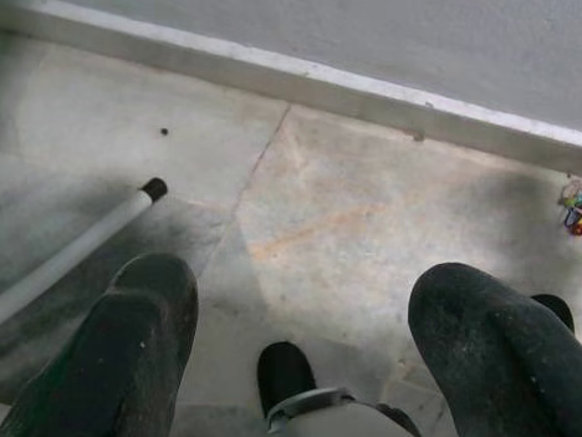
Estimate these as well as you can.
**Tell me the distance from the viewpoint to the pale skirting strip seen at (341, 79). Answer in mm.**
615

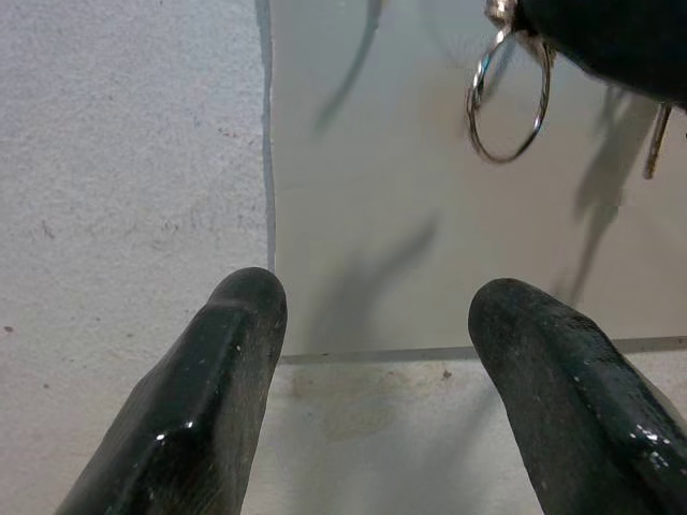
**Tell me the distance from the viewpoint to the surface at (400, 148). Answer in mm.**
203

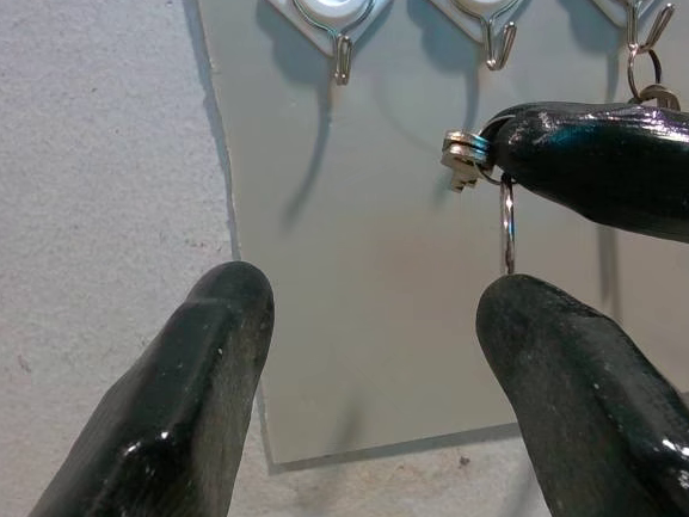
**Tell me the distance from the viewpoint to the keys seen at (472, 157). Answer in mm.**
135

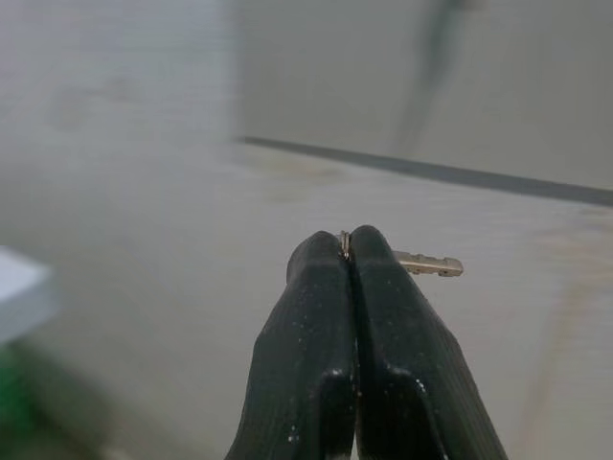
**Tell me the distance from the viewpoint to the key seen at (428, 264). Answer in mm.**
115

